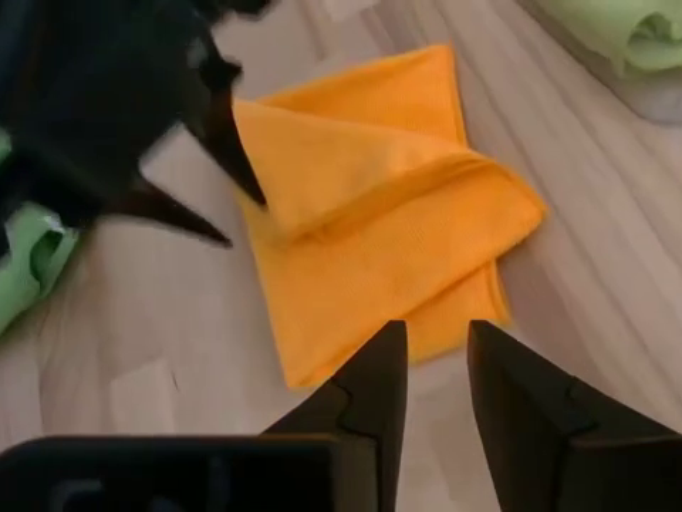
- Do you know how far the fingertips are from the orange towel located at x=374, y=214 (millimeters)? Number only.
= 168
